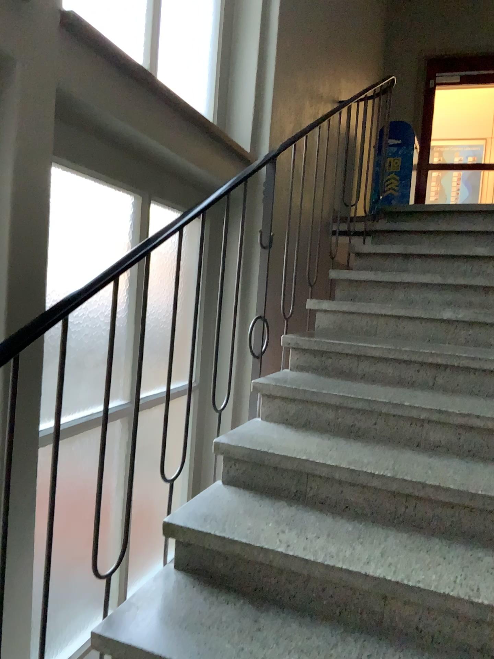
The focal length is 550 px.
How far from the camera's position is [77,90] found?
149 centimetres

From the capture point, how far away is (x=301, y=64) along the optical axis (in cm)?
322

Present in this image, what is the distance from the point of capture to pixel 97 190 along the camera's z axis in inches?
74.6

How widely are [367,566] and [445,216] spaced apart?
2.56 m

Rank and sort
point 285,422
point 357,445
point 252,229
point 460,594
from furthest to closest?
1. point 252,229
2. point 285,422
3. point 357,445
4. point 460,594

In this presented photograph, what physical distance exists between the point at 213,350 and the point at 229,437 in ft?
1.04

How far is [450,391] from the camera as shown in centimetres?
212

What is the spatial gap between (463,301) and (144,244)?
1745 millimetres

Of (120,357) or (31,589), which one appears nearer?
(31,589)

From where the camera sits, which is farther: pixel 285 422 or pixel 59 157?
pixel 285 422

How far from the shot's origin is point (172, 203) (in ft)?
7.72

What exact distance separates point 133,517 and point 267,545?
2.79 ft

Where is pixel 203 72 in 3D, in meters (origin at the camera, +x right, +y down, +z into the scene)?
(-0.21, -1.22, 2.67)

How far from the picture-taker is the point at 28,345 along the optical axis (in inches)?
42.6

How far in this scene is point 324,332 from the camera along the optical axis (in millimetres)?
2568

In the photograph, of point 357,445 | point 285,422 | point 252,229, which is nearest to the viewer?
point 357,445

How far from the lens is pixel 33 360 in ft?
3.65

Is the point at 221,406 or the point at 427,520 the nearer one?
the point at 427,520

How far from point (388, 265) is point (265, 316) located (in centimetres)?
98

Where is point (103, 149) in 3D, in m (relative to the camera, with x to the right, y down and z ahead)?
(-0.49, -0.59, 1.87)

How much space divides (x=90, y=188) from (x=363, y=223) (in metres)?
1.96

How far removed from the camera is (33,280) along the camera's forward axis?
1362 mm

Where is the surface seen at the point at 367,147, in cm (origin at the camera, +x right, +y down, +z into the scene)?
(81, -116, 362)
